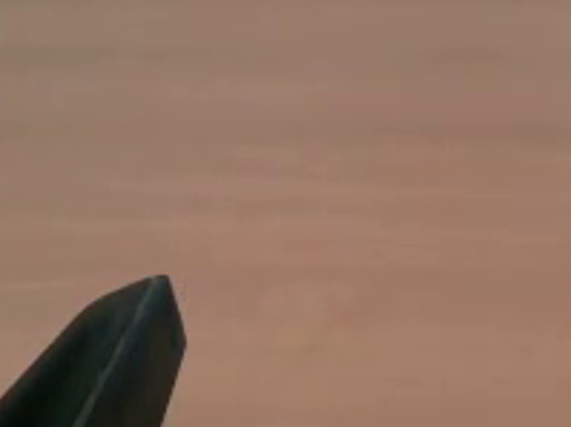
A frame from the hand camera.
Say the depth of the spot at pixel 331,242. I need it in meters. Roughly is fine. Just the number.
0.50
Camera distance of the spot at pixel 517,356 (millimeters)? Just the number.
413
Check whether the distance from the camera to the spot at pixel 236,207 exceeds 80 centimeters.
Nope
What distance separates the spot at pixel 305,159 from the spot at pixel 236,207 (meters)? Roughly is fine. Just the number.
0.06
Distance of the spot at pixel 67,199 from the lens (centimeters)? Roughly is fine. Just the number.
57
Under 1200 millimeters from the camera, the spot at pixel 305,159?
Yep
